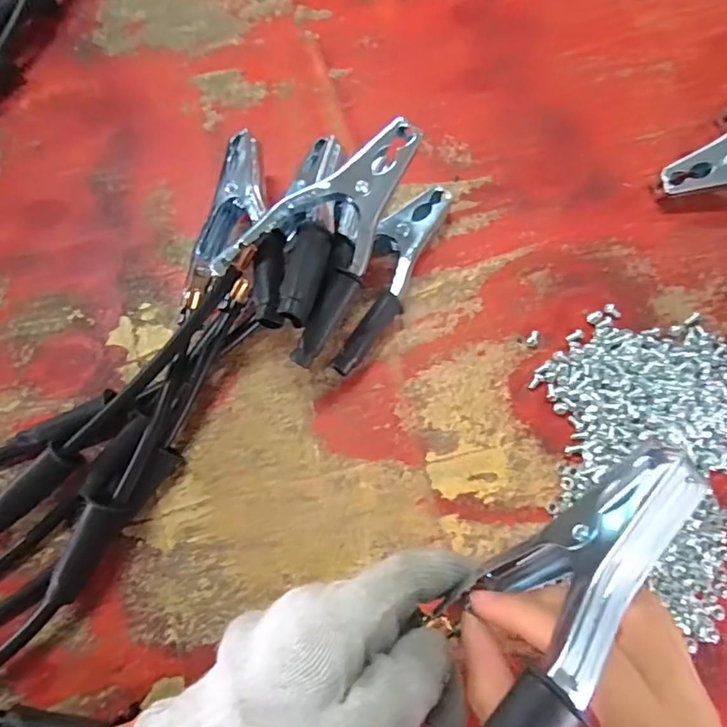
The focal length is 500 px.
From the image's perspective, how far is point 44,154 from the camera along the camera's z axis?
1.218 feet

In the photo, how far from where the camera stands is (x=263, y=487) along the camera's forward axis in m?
0.315

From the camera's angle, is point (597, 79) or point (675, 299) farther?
point (597, 79)

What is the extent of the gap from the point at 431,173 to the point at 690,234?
0.643ft

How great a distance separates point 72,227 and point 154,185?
6.5 cm

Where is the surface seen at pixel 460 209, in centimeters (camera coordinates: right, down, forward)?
(7.1, -11.3, 36.6)

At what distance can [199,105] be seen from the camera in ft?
1.272

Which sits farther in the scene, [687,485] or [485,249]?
[485,249]

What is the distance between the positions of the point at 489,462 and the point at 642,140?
27.9cm

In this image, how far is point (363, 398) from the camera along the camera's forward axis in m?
0.330

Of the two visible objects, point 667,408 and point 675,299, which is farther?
point 675,299

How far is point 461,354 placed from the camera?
340mm

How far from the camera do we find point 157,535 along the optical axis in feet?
1.015

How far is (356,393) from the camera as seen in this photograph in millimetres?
331

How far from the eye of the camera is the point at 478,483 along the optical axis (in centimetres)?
31.9

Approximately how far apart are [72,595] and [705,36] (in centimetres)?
61.6

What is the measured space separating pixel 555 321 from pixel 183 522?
0.912 feet

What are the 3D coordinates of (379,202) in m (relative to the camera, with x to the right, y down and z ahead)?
(0.009, -0.091, 0.280)

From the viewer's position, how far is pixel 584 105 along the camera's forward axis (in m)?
0.389

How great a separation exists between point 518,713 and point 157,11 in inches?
20.62

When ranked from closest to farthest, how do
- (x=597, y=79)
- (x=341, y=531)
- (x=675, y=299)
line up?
(x=341, y=531)
(x=675, y=299)
(x=597, y=79)

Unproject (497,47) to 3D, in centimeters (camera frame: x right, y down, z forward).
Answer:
(10.9, -25.7, 40.6)

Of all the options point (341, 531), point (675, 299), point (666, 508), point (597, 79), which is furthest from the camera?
point (597, 79)
